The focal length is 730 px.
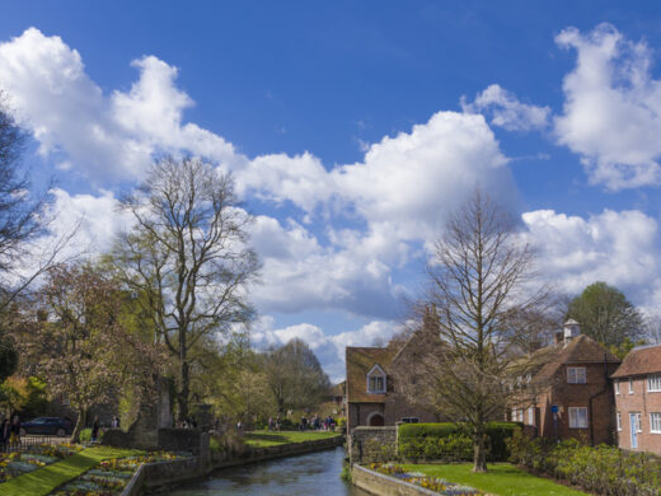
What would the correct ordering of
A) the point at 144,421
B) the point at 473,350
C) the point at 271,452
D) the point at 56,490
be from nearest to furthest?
the point at 56,490 < the point at 473,350 < the point at 144,421 < the point at 271,452

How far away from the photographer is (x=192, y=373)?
5016 centimetres

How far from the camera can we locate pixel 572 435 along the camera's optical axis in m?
48.5

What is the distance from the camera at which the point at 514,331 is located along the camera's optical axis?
121 feet

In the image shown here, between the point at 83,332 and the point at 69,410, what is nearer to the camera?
the point at 83,332

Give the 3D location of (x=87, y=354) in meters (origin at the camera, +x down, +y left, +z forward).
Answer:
(5.84, 13.37, 38.95)

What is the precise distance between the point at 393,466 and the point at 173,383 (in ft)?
54.5

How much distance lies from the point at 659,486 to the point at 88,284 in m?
30.7

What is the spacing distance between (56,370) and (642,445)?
34303 mm

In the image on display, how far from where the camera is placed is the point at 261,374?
63037mm

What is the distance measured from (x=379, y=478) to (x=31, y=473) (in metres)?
17.2

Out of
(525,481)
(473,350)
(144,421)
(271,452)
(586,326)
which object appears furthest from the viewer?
(586,326)

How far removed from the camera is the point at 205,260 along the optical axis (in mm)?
47614

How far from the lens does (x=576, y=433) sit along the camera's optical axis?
48554 millimetres

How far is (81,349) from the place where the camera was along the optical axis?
127 feet

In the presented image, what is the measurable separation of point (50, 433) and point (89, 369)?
57.0 ft

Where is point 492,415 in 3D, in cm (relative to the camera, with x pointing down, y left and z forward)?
(861, -823, 3759)

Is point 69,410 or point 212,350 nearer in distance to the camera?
point 212,350

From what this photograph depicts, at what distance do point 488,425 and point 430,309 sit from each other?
968 cm

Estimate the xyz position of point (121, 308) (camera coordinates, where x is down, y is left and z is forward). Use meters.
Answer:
(3.78, 12.99, 44.36)

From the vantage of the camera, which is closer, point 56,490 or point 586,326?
point 56,490

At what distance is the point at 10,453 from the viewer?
30291mm

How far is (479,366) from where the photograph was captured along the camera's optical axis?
35.7 meters
